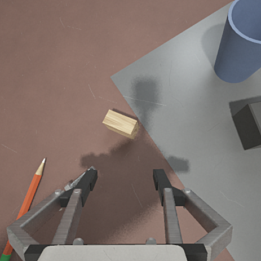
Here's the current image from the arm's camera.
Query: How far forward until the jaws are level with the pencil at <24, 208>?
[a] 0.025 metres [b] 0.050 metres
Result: a
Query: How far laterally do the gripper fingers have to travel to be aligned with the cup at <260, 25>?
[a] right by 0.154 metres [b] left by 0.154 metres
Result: a
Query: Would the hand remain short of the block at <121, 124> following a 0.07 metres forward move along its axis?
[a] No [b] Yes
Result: a
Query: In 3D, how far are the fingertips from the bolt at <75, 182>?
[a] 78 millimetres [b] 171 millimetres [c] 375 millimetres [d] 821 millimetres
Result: a
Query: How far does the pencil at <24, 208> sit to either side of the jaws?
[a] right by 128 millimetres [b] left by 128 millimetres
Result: b
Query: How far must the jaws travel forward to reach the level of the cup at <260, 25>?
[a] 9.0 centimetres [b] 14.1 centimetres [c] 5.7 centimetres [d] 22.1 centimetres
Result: c
